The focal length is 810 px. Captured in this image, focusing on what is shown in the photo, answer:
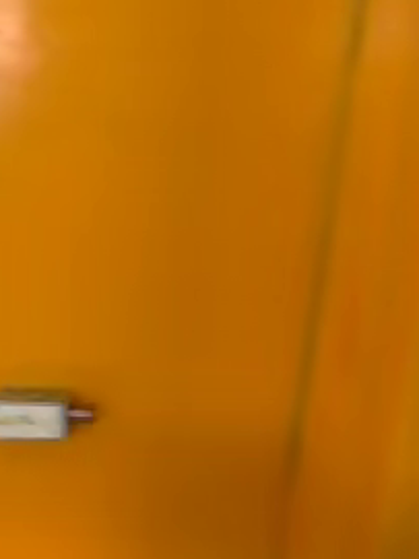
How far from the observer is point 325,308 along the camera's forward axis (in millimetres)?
220

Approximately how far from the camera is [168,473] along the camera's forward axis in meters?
0.229

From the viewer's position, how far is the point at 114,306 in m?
0.217

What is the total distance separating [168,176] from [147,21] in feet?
0.124

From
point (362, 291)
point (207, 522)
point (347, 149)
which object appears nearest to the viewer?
point (362, 291)

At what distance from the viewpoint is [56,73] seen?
0.204 meters

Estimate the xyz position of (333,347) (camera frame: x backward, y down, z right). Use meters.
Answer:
(-0.208, 0.018, 0.032)

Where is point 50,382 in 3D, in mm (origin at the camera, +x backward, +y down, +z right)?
(-221, 28, -43)

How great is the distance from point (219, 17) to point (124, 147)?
1.55 inches

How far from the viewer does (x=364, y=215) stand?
195 mm

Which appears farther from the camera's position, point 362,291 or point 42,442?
point 42,442

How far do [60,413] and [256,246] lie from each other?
0.224ft

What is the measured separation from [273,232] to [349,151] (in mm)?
28

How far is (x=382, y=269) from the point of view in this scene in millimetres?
177

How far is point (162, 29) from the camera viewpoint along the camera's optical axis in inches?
8.00

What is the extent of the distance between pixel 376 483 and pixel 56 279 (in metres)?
0.098

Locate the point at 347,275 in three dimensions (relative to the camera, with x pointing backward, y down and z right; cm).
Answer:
(-20.4, -0.1, 3.4)

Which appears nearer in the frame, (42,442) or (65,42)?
(65,42)

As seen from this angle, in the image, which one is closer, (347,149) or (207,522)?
(347,149)

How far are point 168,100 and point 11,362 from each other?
8.1 centimetres

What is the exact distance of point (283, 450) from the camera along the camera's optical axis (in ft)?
0.753

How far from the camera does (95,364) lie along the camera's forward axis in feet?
0.723

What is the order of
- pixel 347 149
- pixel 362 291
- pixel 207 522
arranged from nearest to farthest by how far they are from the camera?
1. pixel 362 291
2. pixel 347 149
3. pixel 207 522
